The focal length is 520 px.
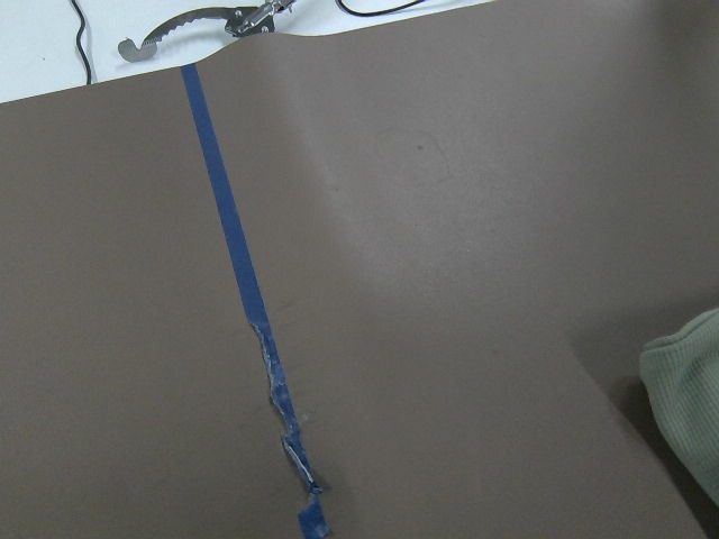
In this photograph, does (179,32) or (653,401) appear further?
(179,32)

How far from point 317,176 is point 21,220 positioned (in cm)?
16.5

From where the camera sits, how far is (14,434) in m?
0.23

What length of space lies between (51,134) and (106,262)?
0.344 ft

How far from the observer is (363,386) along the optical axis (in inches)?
9.67

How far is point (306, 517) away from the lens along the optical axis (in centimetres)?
21.8

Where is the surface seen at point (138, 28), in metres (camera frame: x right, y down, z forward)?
(-0.221, -0.244, 0.521)

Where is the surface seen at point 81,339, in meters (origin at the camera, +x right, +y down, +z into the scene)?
(-0.136, 0.033, 0.254)

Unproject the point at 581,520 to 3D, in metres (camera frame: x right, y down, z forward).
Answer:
(0.093, 0.105, 0.220)

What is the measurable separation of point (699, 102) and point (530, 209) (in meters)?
0.15

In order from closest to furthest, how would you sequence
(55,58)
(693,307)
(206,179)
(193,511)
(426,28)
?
(193,511) < (693,307) < (206,179) < (426,28) < (55,58)

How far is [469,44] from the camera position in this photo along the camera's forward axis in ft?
1.20

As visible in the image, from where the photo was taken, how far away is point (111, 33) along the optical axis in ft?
1.70

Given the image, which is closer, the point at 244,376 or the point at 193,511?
the point at 193,511

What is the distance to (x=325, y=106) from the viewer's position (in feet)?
1.10

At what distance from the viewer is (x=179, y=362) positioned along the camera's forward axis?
25.0cm

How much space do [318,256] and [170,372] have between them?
3.68 inches

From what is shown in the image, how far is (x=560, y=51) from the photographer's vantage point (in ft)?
1.20

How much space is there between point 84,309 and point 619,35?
392mm

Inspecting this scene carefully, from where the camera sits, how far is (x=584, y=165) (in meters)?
0.31

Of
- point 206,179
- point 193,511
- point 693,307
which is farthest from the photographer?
point 206,179

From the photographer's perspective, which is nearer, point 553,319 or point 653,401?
point 653,401

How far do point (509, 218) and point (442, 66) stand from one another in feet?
0.42
